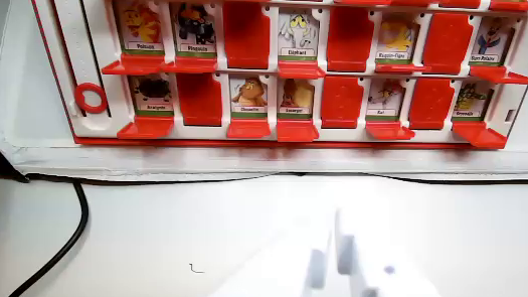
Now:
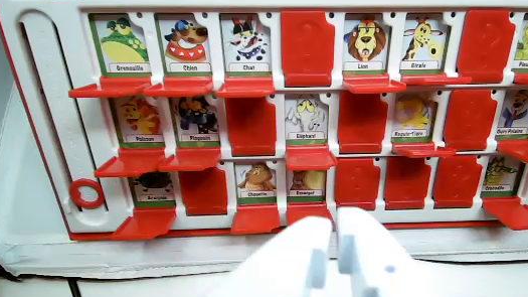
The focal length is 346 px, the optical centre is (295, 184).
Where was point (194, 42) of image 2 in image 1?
out of view
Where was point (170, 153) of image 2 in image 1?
[170, 60]
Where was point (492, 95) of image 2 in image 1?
[469, 20]
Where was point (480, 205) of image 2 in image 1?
[450, 128]
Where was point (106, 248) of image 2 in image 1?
[108, 153]
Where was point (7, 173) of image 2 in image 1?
[9, 81]
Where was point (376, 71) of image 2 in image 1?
out of view
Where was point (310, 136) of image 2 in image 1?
[301, 53]
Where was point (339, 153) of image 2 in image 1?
[327, 70]
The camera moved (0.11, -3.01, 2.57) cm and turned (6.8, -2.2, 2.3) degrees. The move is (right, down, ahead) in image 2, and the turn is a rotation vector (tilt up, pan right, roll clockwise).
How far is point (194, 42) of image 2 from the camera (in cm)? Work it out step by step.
Match in image 1: out of view, so can't triangulate
Estimated depth ≈ 18.9 cm
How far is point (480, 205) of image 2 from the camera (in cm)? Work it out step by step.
Match in image 1: (450, 128)
Lens distortion: small
Corrected for the turn = (450, 128) rotated by (-6.8, 2.2, -2.3) degrees = (462, 162)
Parallax in y = 162 − 205 = -43 px
Pixels from centre = 162 − 184 = -22 px
Depth = (focal length × move down − pixels from centre × move ahead) / parallax = (346 × (-3.01) − (-22) × 2.57) / (-43) = (-1041.46 − (-56.54)) / (-43) = -984.92 / (-43) = 22.9 cm
